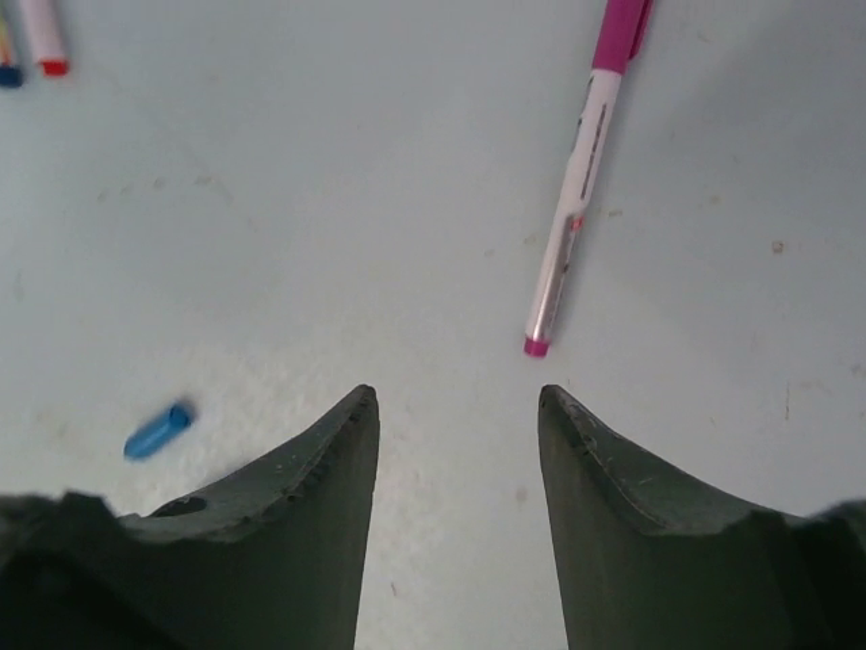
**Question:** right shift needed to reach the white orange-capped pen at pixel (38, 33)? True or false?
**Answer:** False

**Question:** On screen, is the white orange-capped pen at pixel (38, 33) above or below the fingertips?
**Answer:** Above

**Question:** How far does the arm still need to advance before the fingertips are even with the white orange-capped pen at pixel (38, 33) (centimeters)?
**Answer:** About 13.9 centimeters

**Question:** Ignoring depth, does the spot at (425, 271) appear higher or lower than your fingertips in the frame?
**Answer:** Higher

